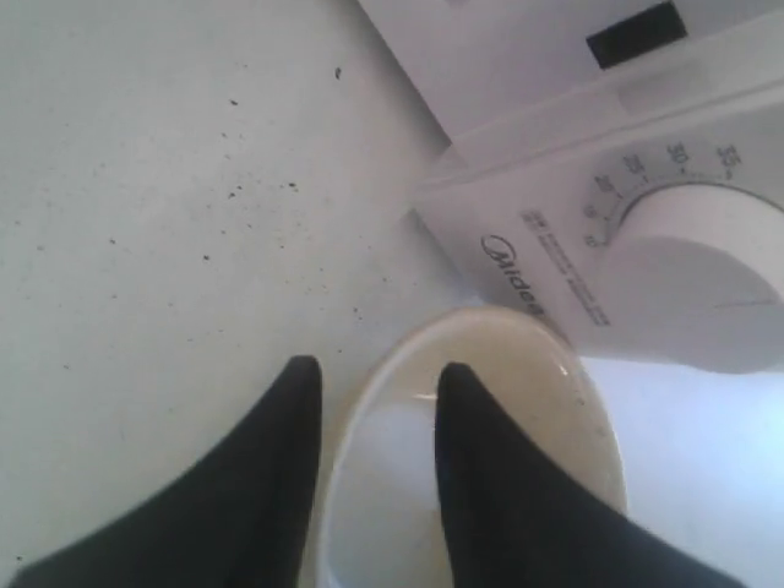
Give the two-axis move, ignoring depth, that centers the gripper on the bowl at (380, 479). Answer in centimeters. Return JSON. Use signs: + is right and up.
Answer: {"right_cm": -0.2, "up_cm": -6.4}
Q: how far are the fingertips from the Midea logo at (516, 281), in centimeters? Return JSON.
Answer: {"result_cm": 8.7}
Robot, how far forward along the tool axis is the bowl at (380, 479) from your fingertips, in centimeters? Return JSON.
Answer: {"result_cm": 6.2}
